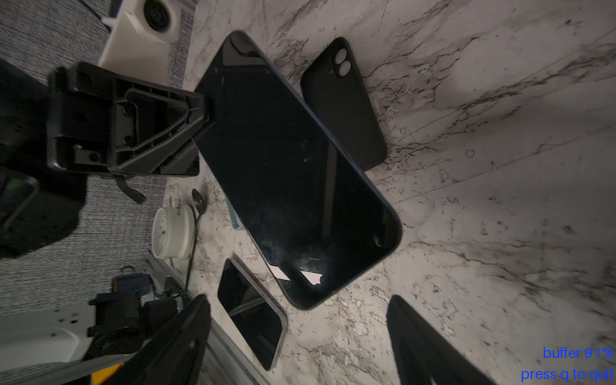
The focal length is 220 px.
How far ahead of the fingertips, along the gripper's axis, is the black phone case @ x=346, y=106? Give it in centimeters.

18.8

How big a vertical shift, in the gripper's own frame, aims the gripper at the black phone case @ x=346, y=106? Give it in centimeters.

up by 5.3

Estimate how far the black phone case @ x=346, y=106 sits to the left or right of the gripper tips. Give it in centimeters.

right by 5.5

